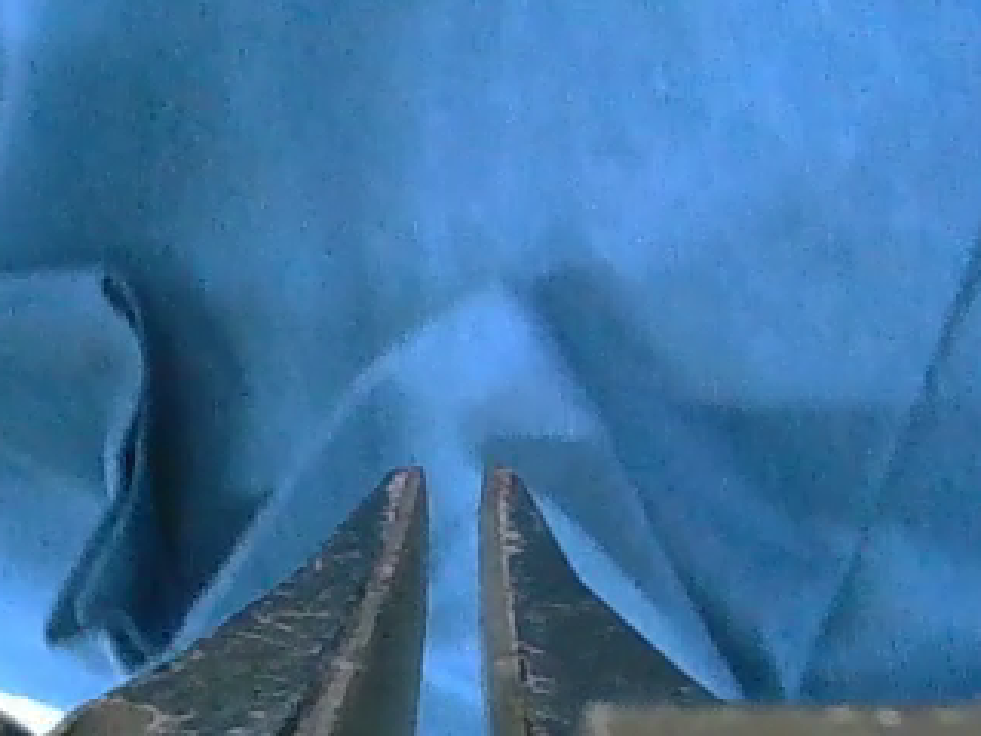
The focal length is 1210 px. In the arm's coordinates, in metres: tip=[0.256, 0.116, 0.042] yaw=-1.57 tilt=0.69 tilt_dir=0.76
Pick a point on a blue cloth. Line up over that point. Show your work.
Blue cloth: at (813, 93)
Where the gripper would land: (512, 447)
Gap right in the image ≈ 0.032 m
Gap up in the image ≈ 0.049 m
Image right, in the arm's axes = (cos(yaw), sin(yaw)) = (cos(-1.57), sin(-1.57)) = (0.001, -1.000)
Image up, in the arm's axes = (-sin(yaw), cos(yaw)) = (1.000, 0.001)
Move = gap right × image right + gap up × image up = 0.032 × (0.001, -1.000) + 0.049 × (1.000, 0.001) = (0.049, -0.032) m
New position = tip + move = (0.256, 0.116) + (0.049, -0.032) = (0.305, 0.084) m
Length of the move = √(0.049² + (-0.032)²) = 0.059 m
Lined up already (within 0.02 m)? 0.059 ≥ 0.02, so no
